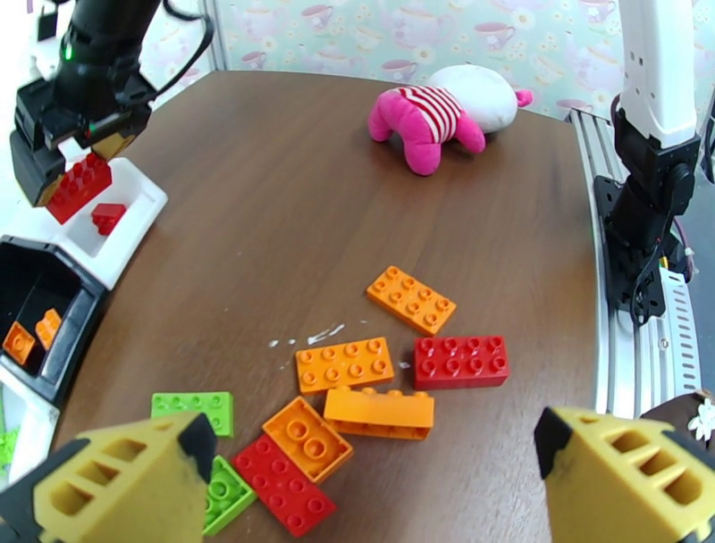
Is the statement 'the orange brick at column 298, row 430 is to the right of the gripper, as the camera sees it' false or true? False
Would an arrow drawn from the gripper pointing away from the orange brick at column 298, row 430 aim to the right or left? Right
